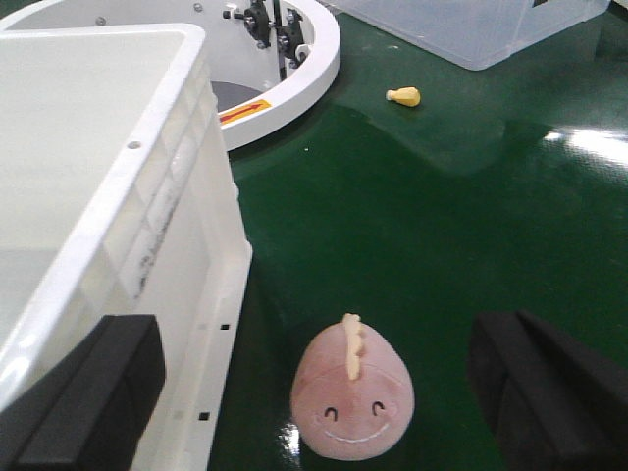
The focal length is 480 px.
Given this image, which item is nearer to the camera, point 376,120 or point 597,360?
point 597,360

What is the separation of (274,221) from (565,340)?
42.0cm

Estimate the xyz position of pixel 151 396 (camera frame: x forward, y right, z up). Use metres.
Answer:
(0.111, -0.037, -0.040)

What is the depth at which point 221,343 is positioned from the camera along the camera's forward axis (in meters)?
0.390

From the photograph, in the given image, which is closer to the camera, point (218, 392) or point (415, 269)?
point (218, 392)

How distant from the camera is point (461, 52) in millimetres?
733

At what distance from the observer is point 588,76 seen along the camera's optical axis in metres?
0.675

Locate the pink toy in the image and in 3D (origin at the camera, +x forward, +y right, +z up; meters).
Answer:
[353, 393], at (0.299, 0.023, -0.105)

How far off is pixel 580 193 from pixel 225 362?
0.391 m

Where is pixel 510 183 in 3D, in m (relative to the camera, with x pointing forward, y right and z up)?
(0.528, 0.208, 0.040)

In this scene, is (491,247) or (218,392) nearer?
(218,392)

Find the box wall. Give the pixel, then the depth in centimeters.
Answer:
(187, 246), 34.5 centimeters

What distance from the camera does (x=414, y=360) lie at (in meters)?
0.380

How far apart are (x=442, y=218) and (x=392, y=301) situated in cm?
11.9

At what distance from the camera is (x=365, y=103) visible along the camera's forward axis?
0.665 m

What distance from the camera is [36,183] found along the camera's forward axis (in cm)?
41.5

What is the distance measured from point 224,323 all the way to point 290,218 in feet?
0.475

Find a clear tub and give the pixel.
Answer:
(471, 24)

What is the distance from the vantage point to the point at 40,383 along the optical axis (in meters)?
0.089

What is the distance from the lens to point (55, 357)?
0.465 ft
